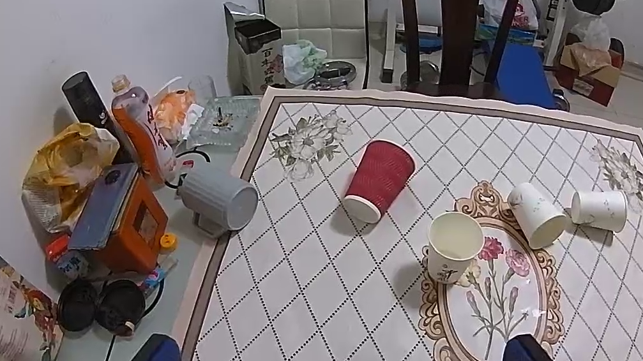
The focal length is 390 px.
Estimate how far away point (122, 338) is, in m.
0.499
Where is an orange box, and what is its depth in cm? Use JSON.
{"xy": [126, 224], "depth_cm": 49.3}
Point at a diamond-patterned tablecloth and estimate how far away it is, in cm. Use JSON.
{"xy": [337, 332], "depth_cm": 49.2}
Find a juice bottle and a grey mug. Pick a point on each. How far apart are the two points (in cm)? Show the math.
Juice bottle: at (139, 128), depth ≈ 56.6 cm
Grey mug: at (217, 198), depth ≈ 54.7 cm
Offset across the image ≈ 19.0 cm
Depth offset = 56.6 - 54.7 = 1.9 cm
Straight-line distance = √(offset across the image² + depth offset²) = √(19.0² + 1.9²) = 19.1 cm
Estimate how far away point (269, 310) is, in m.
0.516
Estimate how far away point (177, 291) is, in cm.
54.5
